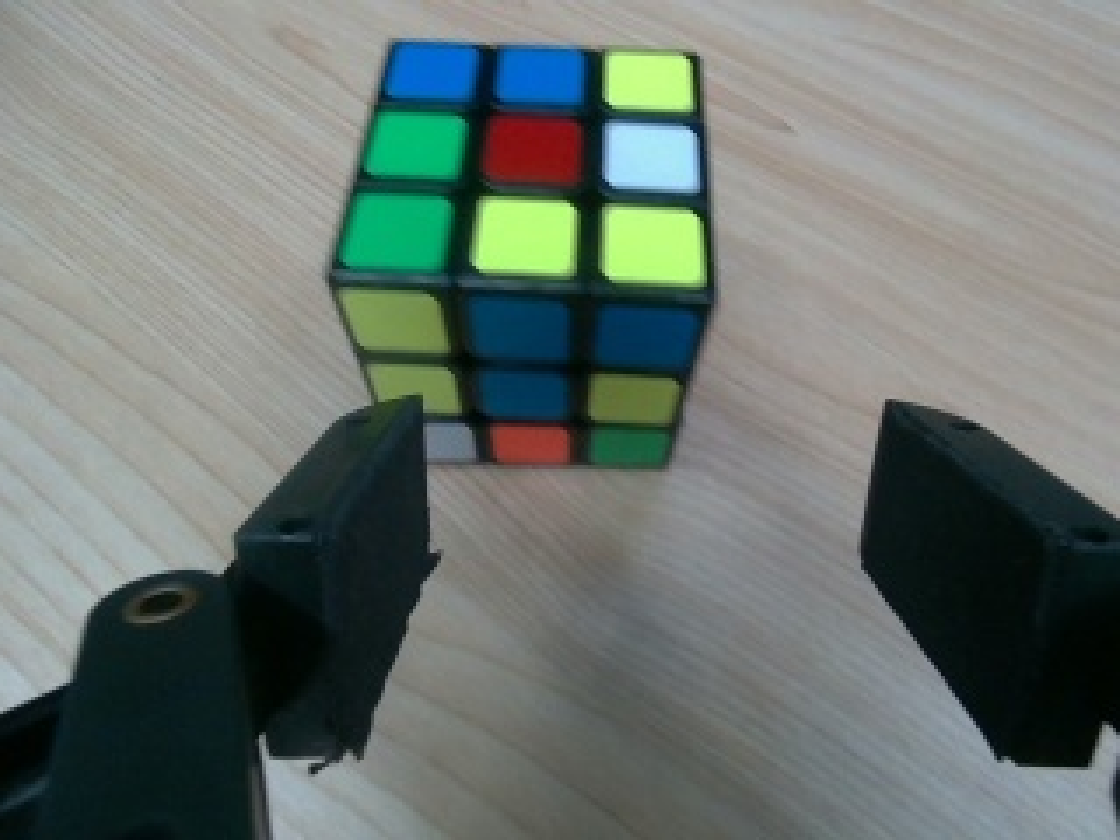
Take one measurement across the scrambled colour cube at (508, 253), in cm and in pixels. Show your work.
Physical size ≈ 5.1 cm
Opposite edges: (338, 248), (712, 261)
Size in the image = √((712 − 338)² + (261 − 248)²) = 374 px
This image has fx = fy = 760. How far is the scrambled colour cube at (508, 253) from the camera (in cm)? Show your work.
Depth = focal length × physical size / size in the image = 760 × 5.1 / 374 = 10.4 cm
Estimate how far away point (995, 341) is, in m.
0.173
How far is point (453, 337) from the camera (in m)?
0.106
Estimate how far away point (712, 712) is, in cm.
13.2
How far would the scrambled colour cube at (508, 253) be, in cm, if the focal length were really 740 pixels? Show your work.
Depth = focal length × physical size / size in the image = 740 × 5.1 / 374 = 10.1 cm
